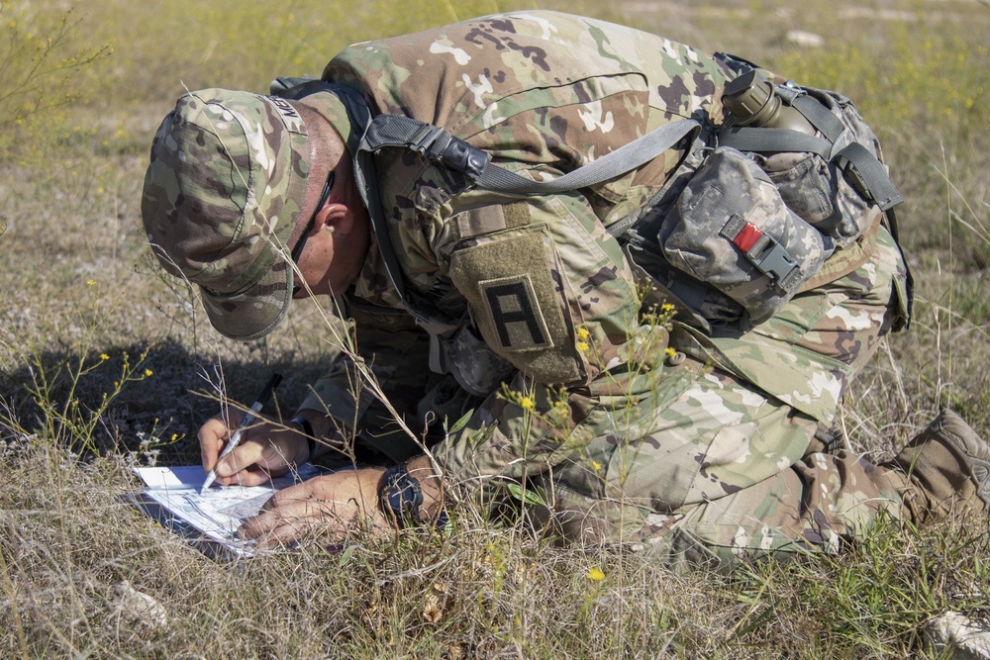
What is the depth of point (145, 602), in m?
2.008
